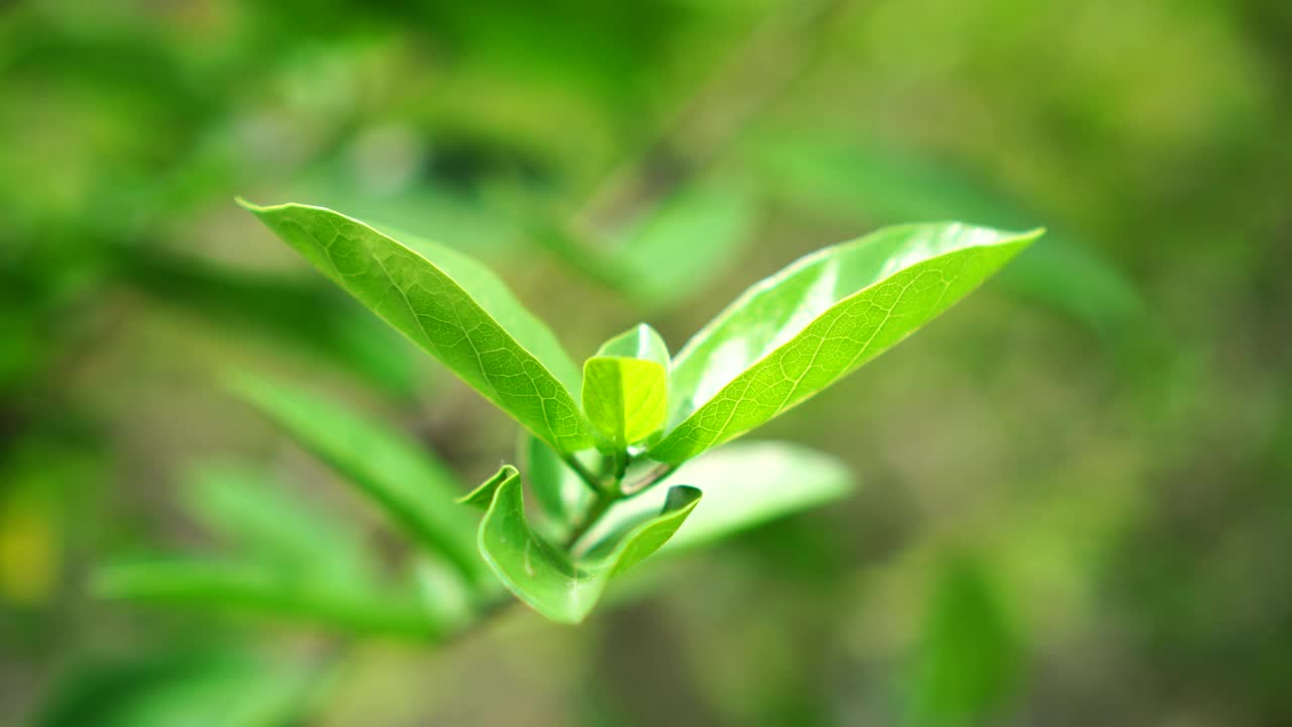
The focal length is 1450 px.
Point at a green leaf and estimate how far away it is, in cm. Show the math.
Pixel: (821, 325)
Edge pixels: (650, 453), (1038, 231)
Size in the image = sqrt((1038 - 650)**2 + (453 - 231)**2) = 447 px
Real size ~ 5.7 cm
Distance from the camera = focal length * real size / size in the image = 1450 * 5.7 / 447 = 18.5 cm
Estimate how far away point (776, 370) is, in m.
0.18
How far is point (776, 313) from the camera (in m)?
0.20
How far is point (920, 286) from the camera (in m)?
0.17
